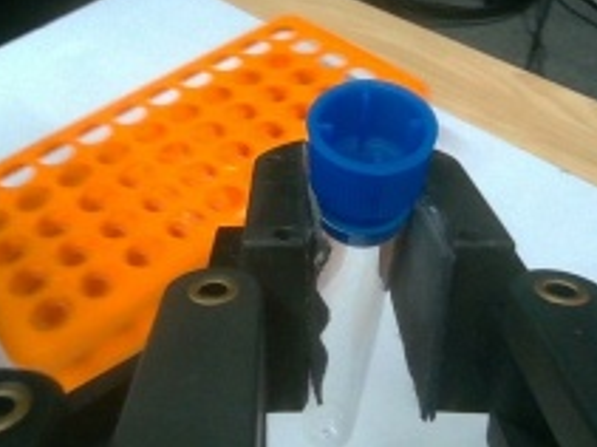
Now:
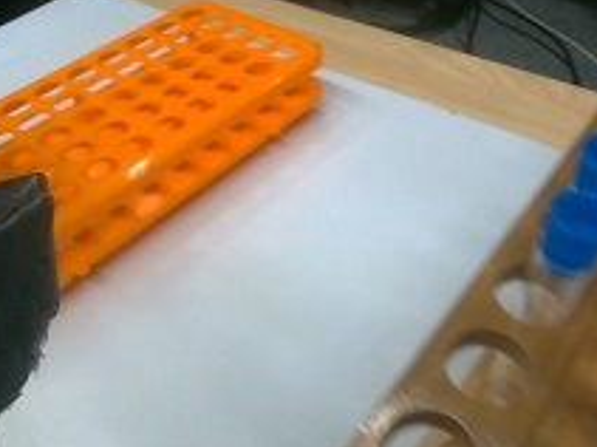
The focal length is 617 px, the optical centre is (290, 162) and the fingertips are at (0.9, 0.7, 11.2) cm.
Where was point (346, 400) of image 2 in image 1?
out of view
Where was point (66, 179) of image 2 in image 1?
[149, 234]
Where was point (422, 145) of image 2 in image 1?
[533, 213]
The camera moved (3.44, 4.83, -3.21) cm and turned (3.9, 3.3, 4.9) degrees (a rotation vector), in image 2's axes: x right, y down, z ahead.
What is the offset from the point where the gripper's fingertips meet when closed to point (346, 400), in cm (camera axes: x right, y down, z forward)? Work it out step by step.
In image 1: out of view, so can't triangulate
Depth ≈ 25.1 cm
Right of the camera = (x - centre x) × depth / focal length = (346 - 290) × 25.1 / 617 = 2.3 cm
Down from the camera = (y - centre y) × depth / focal length = (400 - 162) × 25.1 / 617 = 9.7 cm
Offset = (right, down, depth) - fingertips = (2.3, 9.7, 25.1) - (0.9, 0.7, 11.2) = (1.4, 9.0, 13.9) cm
Between the fingers? no
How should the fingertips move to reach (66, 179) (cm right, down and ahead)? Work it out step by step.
In image 1: (149, 234)
Lens distortion: small
Corrected for the turn = (149, 234) rotated by (-3.9, -3.3, -4.9) degrees = (118, 292)
Disparity in y = 292 - 179 = 113 px
Pixels from centre = 292 - 162 = 130 px
Depth = (focal length × move down - pixels from centre × move ahead) / disparity = (617 × 4.83 - 130 × (-3.21)) / 113 = (2980.11 - (-417.3)) / 113 = 3397.41 / 113 = 30.1 cm
Right of the camera = (x - centre x) × depth / focal length = (66 - 290) × 30.1 / 617 = -10.9 cm
Down from the camera = (y - centre y) × depth / focal length = (179 - 162) × 30.1 / 617 = 0.8 cm
Offset = (right, down, depth) - fingertips = (-10.9, 0.8, 30.1) - (0.9, 0.7, 11.2) = (-11.8, 0.1, 18.9) cm
Between the fingers? no
